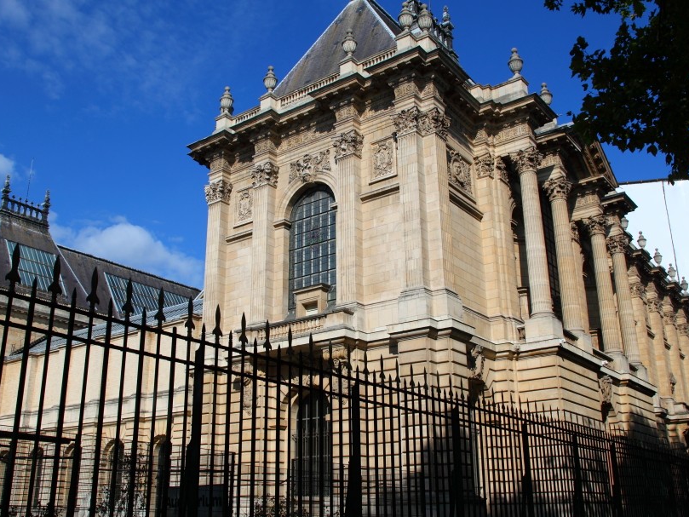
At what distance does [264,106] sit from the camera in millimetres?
25049

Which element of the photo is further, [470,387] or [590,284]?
[590,284]

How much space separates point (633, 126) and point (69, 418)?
28.2 meters

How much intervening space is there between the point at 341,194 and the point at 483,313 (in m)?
5.55

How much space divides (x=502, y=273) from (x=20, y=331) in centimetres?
3212

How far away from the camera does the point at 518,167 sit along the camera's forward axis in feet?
76.7

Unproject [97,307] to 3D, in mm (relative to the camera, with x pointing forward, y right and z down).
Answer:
(44891, -15161, 3032)

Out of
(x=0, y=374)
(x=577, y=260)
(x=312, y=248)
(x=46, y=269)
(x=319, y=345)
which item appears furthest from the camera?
(x=46, y=269)

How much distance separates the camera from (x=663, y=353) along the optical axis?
33610 millimetres

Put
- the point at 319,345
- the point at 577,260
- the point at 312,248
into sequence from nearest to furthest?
the point at 319,345, the point at 312,248, the point at 577,260

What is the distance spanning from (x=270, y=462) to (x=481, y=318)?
726 centimetres

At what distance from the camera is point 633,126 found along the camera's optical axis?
11.1 m

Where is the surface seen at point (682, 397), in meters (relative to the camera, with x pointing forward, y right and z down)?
(35.30, 16.08, 6.60)

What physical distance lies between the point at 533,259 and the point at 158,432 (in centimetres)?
1666

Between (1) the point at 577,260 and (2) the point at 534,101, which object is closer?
(2) the point at 534,101

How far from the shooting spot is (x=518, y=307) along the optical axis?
22913 millimetres

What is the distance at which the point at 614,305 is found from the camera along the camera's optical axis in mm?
27655

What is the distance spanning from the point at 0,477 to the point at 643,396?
75.2 feet

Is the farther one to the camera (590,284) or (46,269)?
(46,269)

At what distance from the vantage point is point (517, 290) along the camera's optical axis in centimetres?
2330

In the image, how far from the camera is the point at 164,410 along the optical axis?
3022cm

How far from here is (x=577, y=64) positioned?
11.4 meters

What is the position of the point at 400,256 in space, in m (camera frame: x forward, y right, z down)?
(20.67, 1.58, -0.05)
